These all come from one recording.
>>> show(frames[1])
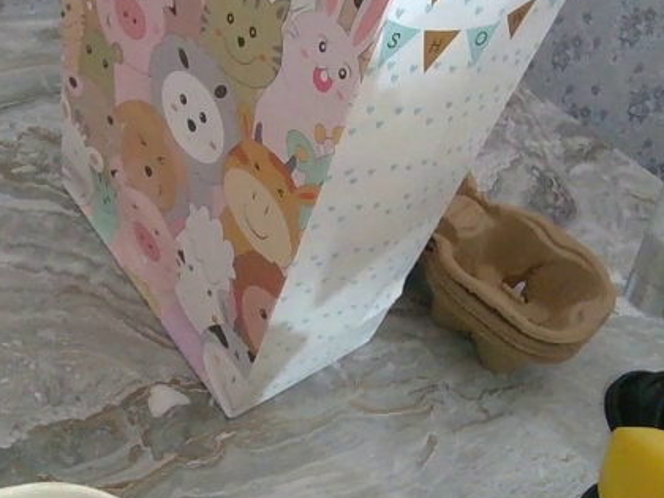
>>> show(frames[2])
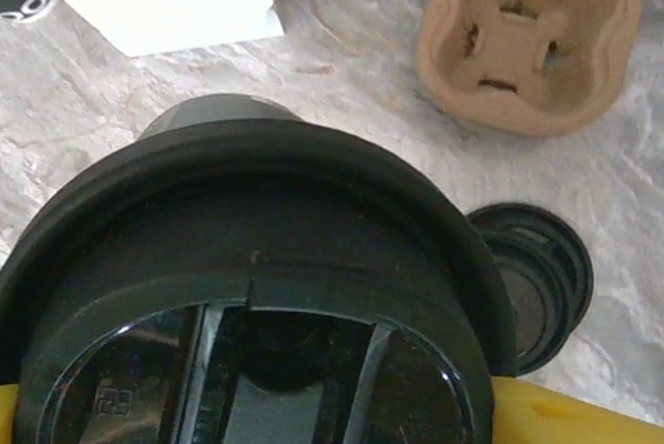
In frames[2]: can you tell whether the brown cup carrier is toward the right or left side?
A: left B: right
B
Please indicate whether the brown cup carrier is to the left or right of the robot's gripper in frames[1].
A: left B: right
B
